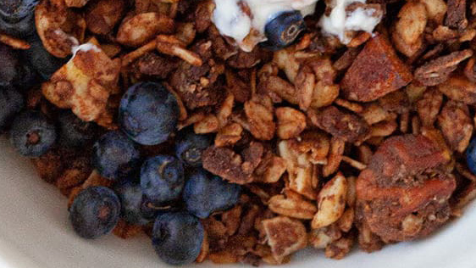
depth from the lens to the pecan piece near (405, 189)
0.323 meters
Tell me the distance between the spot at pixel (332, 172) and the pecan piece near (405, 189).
0.018 meters
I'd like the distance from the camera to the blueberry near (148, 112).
0.327 meters
